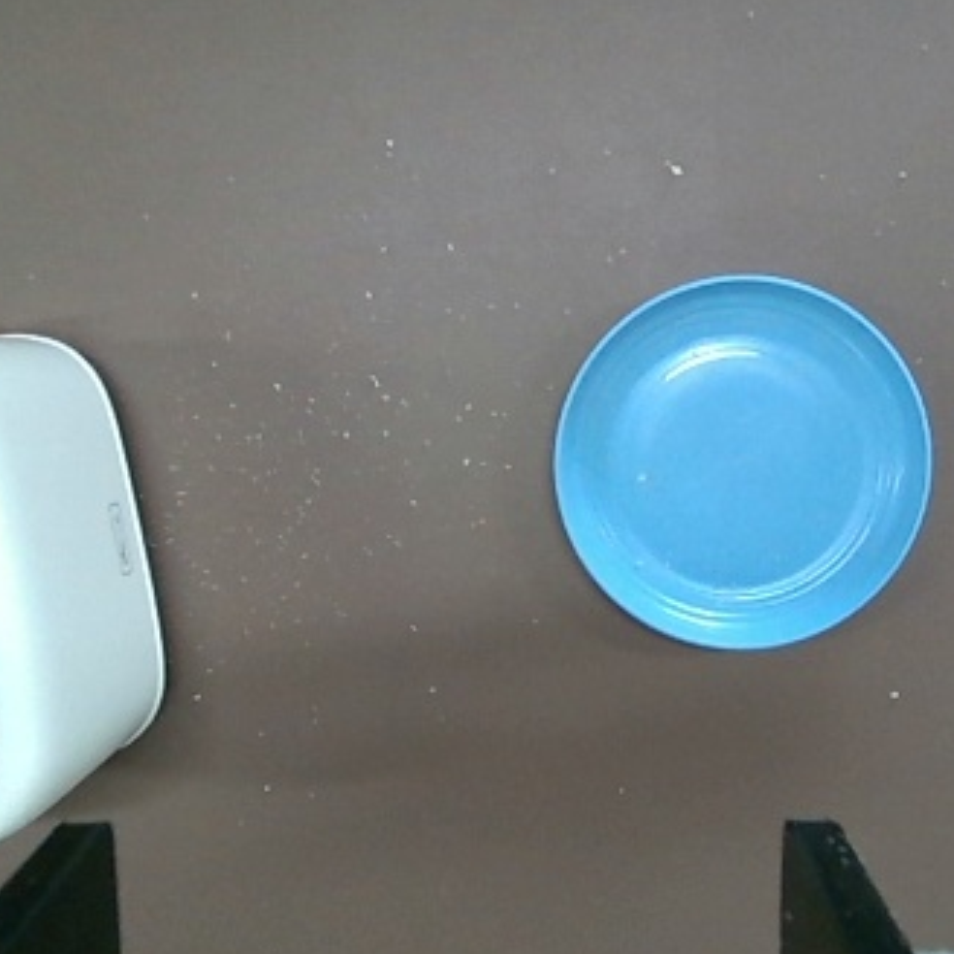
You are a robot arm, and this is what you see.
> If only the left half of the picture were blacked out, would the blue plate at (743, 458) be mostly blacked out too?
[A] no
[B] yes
[A] no
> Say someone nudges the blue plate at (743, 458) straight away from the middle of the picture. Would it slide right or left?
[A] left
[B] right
[B] right
